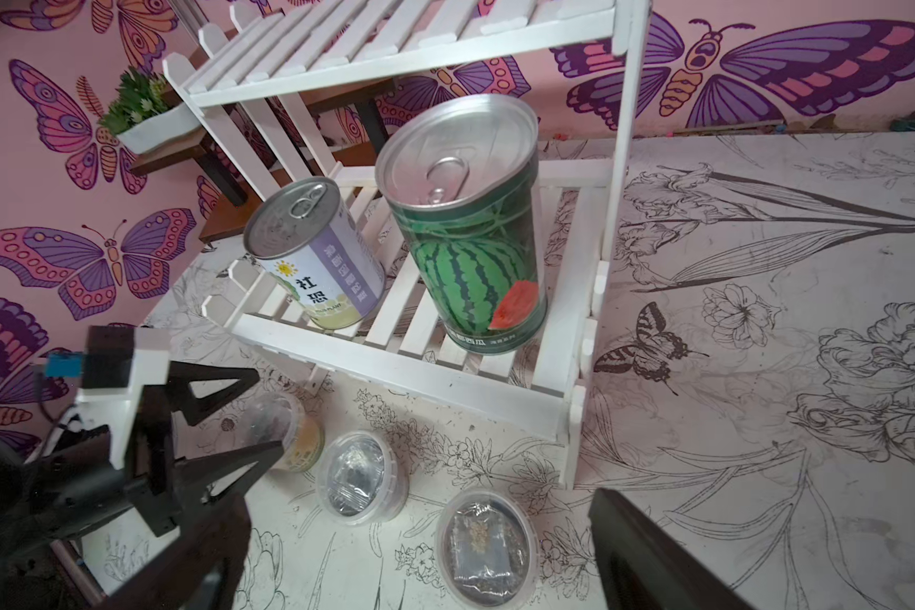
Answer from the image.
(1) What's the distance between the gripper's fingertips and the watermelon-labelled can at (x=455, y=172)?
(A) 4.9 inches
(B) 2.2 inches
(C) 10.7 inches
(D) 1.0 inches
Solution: (A)
